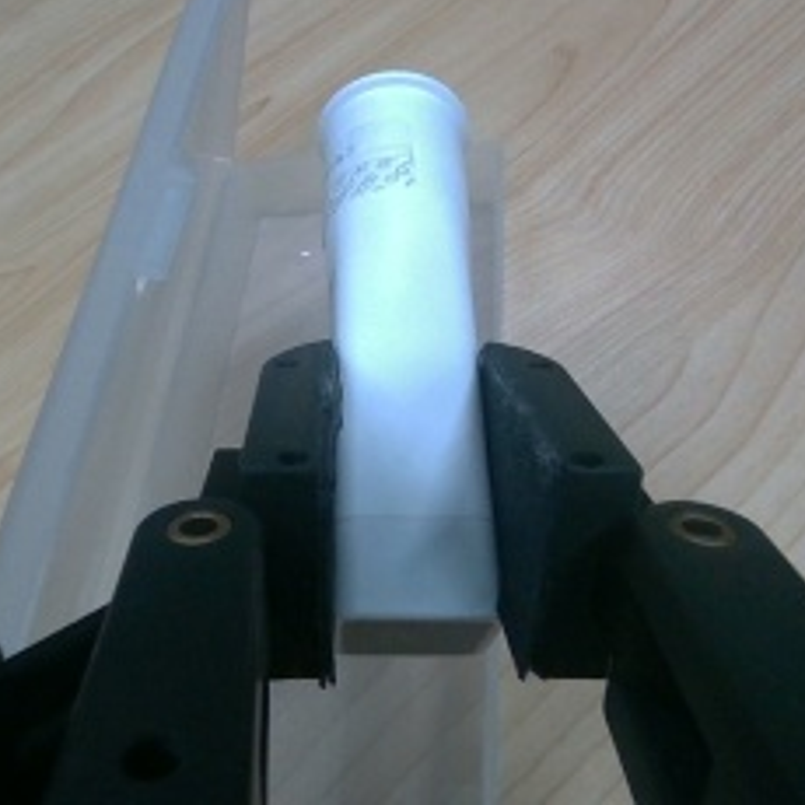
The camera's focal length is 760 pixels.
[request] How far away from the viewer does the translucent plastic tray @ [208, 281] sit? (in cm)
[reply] 19.5 cm
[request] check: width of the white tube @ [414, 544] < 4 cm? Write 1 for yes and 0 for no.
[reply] 1
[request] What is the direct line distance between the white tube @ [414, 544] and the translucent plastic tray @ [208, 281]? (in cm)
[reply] 12.2 cm
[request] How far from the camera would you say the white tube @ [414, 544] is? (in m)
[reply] 0.090 m
